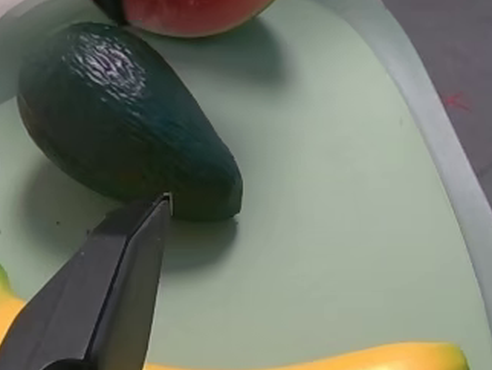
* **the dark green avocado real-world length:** 84 millimeters
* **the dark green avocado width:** 53 millimeters
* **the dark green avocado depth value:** 208 millimeters
